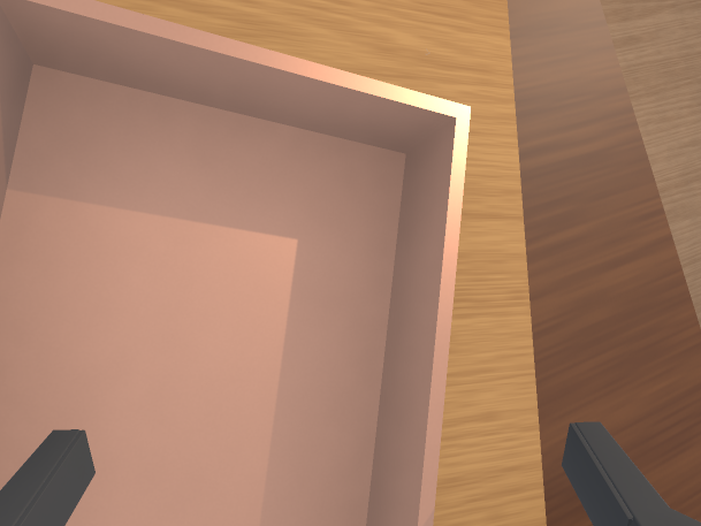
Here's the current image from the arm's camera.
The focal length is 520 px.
Estimate, in the real 3D scene, the distance from the tray located at (216, 279) to point (147, 66). Measure in inches.
2 in
Range to the tray located at (216, 279) in inches?
6 in
Which is the closer of the two, point (170, 266) or point (497, 36)?
Point (170, 266)
Pick the nearer of point (147, 66) and point (489, 333).
Point (147, 66)
How far back from the lens is point (673, 467) in inches?
8 in
What's the distance to point (542, 490) from the camera position in inches?
7 in
Estimate how far from the lens point (227, 317) is. Measure in inches.
6 in
